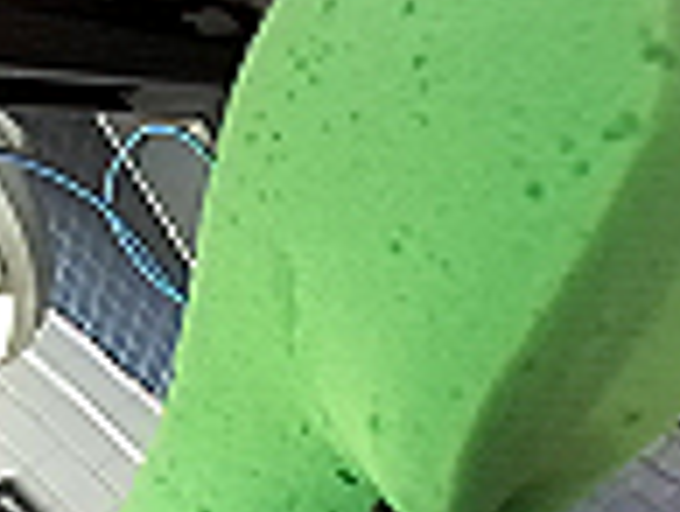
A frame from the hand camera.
[request] Not the pixel distance, the real one: how far is the spot at (129,403) from the spot at (80,368)?
[reply] ~13.2 cm
[request] Not the pixel distance, the real one: how far is the spot at (94,157) from the spot at (648,473)?
[reply] ~90.4 cm
[request] Not the pixel distance, the real one: how far is the spot at (136,368) from the spot at (669,480)?
[reply] ~93.4 cm
[request] Give the depth of the spot at (94,157) relative to the camera.
[reply] ~97.8 cm
[request] Which sits further from the lens, the spot at (129,403) or the spot at (648,473)?
[reply] the spot at (129,403)
[request] Of the spot at (136,368) and the spot at (10,347), is the latter farther from the camera?
[reply] no
[request] Tell me the distance from the viewpoint to the spot at (669,480).
[reply] ~73.7 cm
[request] Estimate the camera's range to the spot at (80,368).
[reply] ~126.5 cm
